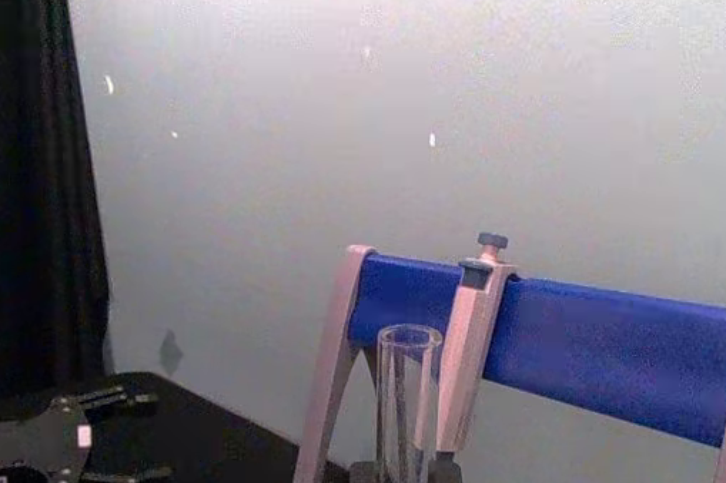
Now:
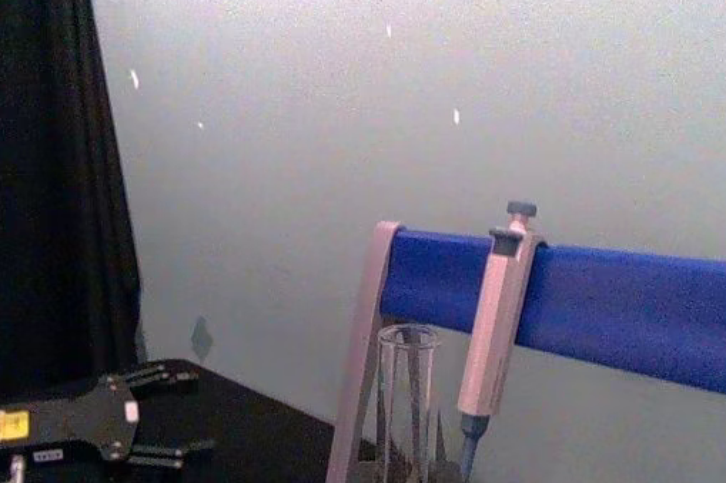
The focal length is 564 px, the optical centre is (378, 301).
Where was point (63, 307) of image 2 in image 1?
[26, 315]
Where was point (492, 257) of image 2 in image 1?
[461, 288]
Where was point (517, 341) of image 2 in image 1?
[484, 375]
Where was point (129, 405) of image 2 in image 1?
[81, 429]
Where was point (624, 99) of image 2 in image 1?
[599, 131]
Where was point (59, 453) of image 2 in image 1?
[2, 481]
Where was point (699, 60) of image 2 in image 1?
[673, 97]
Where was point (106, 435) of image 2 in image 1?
[54, 461]
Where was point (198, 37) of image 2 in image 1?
[176, 47]
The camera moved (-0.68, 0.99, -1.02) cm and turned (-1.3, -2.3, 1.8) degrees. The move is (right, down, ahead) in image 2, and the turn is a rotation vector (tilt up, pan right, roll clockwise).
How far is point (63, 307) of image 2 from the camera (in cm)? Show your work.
In image 1: (26, 315)
Lens distortion: small
With the camera's turn undone = (26, 315) rotated by (1.3, 2.3, -1.8) degrees = (57, 312)
Parallax in x = 57 - 63 = -6 px, too small to triangulate
Depth ≈ 98.4 cm
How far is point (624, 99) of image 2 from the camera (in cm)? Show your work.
In image 1: (599, 131)
Lens distortion: small
With the camera's turn undone = (599, 131) rotated by (1.3, 2.3, -1.8) degrees = (621, 107)
Parallax in y = 107 - 99 = 8 px, too small to triangulate
Depth ≈ 40.6 cm
